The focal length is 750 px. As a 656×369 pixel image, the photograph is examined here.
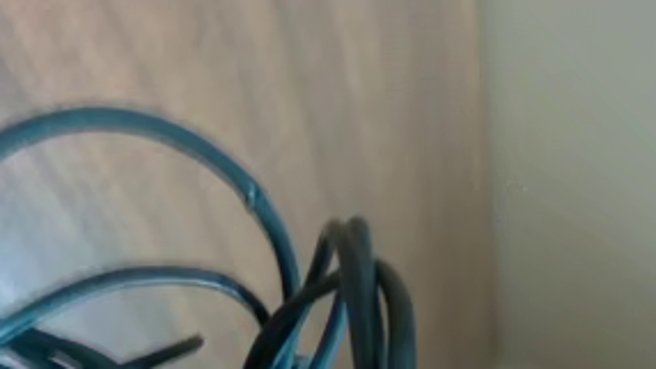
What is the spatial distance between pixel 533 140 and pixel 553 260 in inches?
6.86

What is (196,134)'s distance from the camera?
416 millimetres

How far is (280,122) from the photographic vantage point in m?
0.488

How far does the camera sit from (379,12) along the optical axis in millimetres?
543

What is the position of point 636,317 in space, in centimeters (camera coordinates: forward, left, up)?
(81.7, -35.4, -15.1)

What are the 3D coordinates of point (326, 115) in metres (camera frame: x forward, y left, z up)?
(0.529, 0.000, 0.047)

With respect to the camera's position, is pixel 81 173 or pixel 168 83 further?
pixel 168 83

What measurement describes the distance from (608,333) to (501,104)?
0.339 metres

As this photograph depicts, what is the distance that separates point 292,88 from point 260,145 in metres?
0.043

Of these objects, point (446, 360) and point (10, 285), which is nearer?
point (10, 285)

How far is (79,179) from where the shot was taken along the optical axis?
0.377 metres

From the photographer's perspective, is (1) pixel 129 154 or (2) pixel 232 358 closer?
(1) pixel 129 154

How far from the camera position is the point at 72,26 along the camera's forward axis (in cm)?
35.1

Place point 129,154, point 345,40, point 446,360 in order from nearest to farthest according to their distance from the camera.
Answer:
point 129,154 < point 345,40 < point 446,360

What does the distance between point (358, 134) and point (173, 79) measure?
0.635ft

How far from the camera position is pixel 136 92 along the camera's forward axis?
15.36 inches

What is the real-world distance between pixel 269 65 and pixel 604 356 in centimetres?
64.8

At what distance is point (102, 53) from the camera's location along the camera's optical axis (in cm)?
36.8

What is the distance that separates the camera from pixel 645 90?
61.6 centimetres

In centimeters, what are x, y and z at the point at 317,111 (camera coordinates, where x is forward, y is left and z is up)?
(51.7, 0.6, 4.8)

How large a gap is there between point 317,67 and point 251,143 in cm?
7.3

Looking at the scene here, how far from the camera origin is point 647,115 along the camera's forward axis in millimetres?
632

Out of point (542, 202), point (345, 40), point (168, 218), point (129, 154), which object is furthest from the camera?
point (542, 202)
